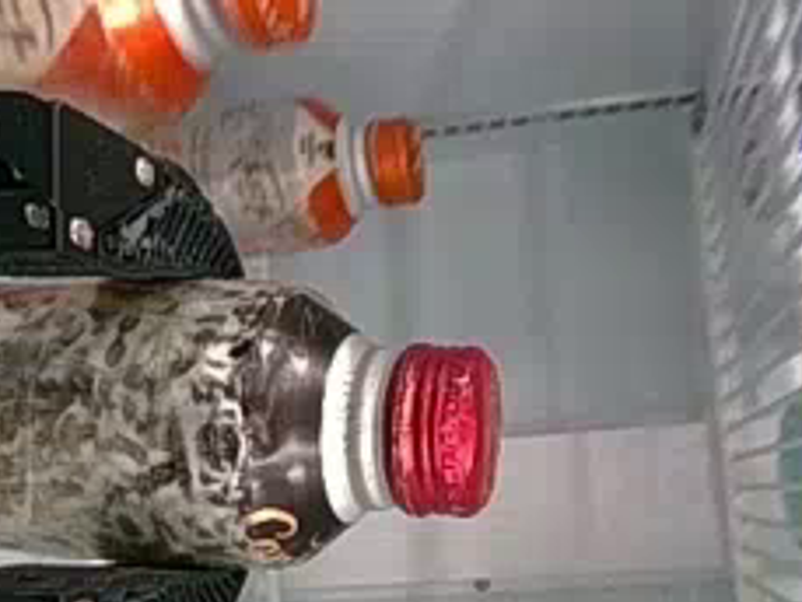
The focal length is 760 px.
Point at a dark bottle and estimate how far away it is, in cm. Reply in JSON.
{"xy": [173, 425], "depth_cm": 13.8}
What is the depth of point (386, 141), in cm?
32.6
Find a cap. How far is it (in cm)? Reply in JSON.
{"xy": [397, 148], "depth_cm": 32.6}
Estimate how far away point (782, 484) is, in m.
0.295
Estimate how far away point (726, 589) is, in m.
0.442
